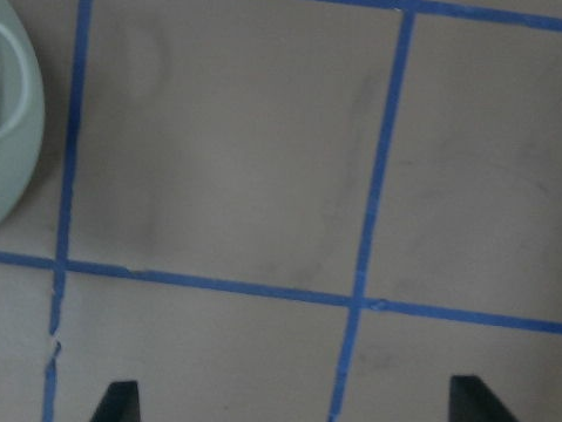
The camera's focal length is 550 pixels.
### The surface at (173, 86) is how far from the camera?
Roughly 16.3 inches from the viewpoint.

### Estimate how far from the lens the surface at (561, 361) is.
About 18.5 inches.

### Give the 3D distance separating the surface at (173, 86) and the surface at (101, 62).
Roughly 2.3 inches.

